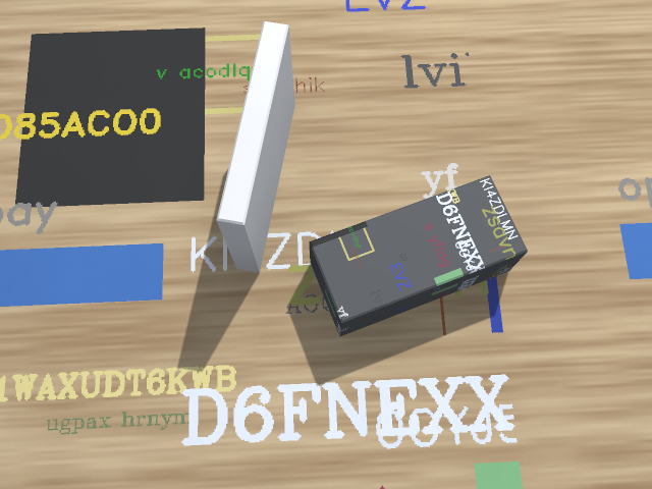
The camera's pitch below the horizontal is 72°.
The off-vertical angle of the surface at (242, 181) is 90°.
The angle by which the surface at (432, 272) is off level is 0°.
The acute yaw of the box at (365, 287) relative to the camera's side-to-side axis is 21°.
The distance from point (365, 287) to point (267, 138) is 7.5cm.
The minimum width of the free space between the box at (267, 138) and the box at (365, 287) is 2.3cm.
